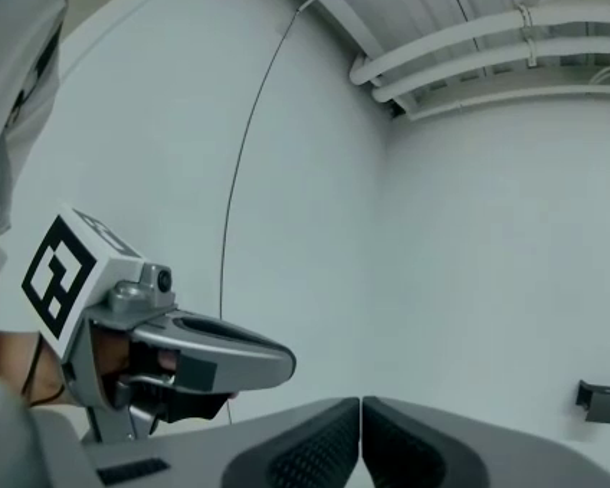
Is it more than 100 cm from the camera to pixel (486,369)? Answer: No.
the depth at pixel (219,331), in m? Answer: ~0.173 m.
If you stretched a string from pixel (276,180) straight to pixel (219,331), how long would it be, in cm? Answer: ~73.9 cm.
